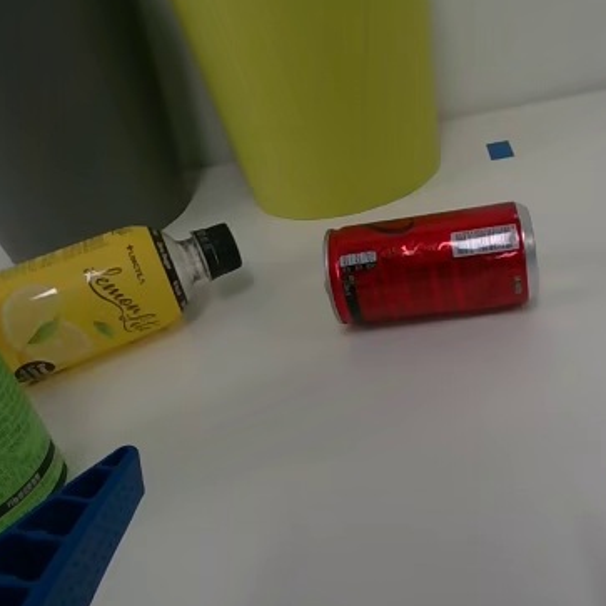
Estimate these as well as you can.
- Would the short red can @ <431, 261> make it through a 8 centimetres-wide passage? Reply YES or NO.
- YES
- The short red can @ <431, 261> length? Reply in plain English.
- Judging from the image, the short red can @ <431, 261> is about 10.4 centimetres long.
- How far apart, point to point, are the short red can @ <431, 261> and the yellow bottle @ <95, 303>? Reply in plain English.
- In the real scene, the short red can @ <431, 261> and the yellow bottle @ <95, 303> are separated by 18.4 centimetres, point to point.
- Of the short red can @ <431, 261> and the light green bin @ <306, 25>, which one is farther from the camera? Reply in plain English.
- Comparing the short red can @ <431, 261> and the light green bin @ <306, 25>, the more distant object is the light green bin.
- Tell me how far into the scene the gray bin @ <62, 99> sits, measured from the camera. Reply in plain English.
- The gray bin @ <62, 99> has a depth from the camera of 44.6 centimetres.
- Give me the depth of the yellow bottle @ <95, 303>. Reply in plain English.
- The yellow bottle @ <95, 303> is at a depth of 35.4 centimetres.
